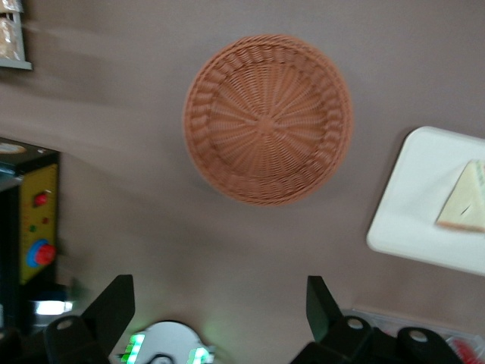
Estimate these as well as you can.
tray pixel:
(421, 212)
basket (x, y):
(267, 120)
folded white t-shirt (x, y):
no folded white t-shirt visible
